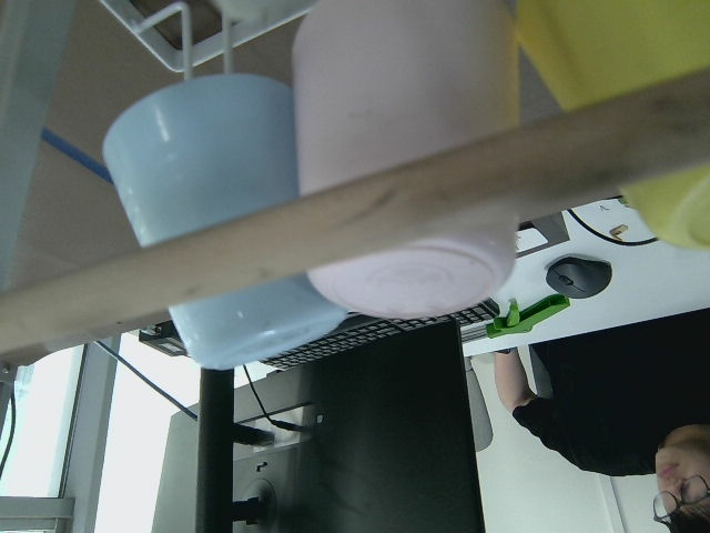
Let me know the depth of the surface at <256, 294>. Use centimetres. It's 15.2 cm away.
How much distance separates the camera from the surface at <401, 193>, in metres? The surface at <401, 193> sits about 0.080 m away.
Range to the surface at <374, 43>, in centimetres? I'd say 13.4 cm.
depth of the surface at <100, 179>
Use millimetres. About 334 mm.
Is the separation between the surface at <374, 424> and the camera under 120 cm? Yes.
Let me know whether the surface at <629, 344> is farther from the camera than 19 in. Yes.
